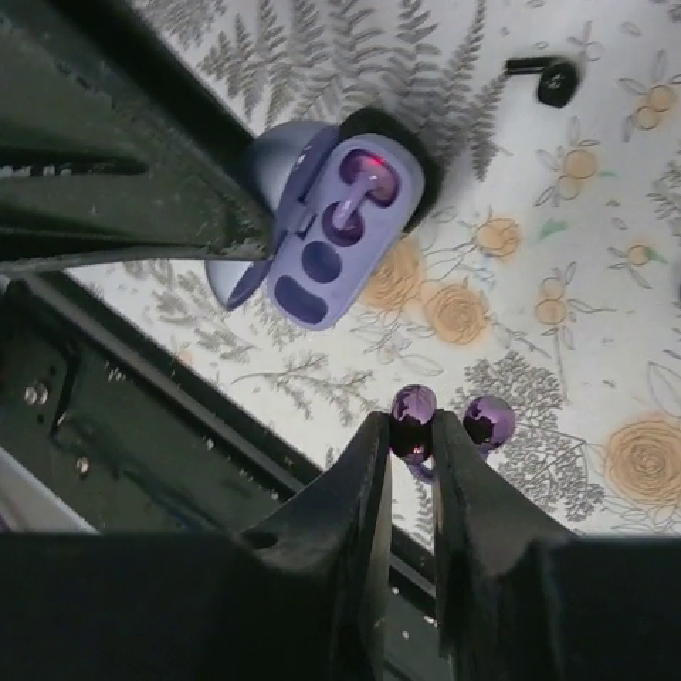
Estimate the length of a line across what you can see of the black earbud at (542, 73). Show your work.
True size ≈ 1.8 cm
Endpoints: (542, 57), (542, 102)
Size in the image = 102 - 57 = 45 px
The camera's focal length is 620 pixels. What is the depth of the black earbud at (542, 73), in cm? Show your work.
Distance = focal length * true size / size in the image = 620 * 1.8 / 45 = 24.8 cm
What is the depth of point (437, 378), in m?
0.291
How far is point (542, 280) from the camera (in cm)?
26.2
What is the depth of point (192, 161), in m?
0.139
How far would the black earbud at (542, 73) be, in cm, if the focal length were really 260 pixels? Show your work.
Distance = focal length * true size / size in the image = 260 * 1.8 / 45 = 10.4 cm
